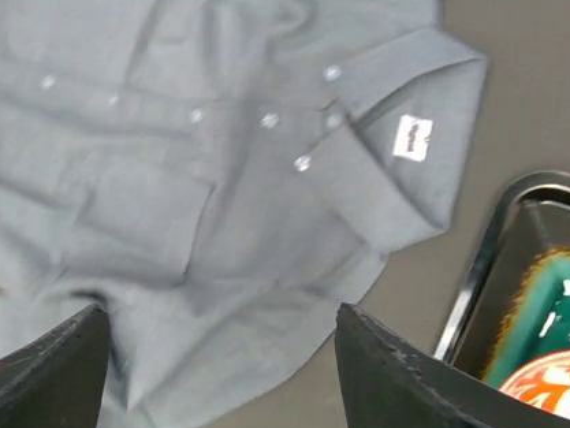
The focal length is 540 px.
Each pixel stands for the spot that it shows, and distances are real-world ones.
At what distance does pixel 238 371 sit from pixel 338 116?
0.725ft

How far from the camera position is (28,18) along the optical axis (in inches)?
21.70

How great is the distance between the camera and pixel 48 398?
93 mm

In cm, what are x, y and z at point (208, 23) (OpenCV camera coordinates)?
(-6.9, -17.1, 48.3)

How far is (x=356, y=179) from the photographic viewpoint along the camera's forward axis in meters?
0.422

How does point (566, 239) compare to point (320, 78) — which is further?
point (320, 78)

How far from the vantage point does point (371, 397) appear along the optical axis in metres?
0.114

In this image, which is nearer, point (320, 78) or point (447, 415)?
point (447, 415)

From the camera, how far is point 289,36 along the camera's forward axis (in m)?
0.457

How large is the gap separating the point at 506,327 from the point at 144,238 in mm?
298

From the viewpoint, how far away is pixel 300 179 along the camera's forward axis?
444 millimetres

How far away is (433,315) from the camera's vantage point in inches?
16.05

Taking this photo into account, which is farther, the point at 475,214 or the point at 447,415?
the point at 475,214

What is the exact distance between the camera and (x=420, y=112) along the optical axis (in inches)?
16.88

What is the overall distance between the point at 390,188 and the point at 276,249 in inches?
3.96

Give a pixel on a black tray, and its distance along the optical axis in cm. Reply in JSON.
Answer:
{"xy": [481, 270], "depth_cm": 39.7}

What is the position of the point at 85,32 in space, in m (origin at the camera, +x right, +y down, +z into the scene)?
(-0.202, -0.184, 0.529)

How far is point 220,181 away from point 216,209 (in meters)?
0.024
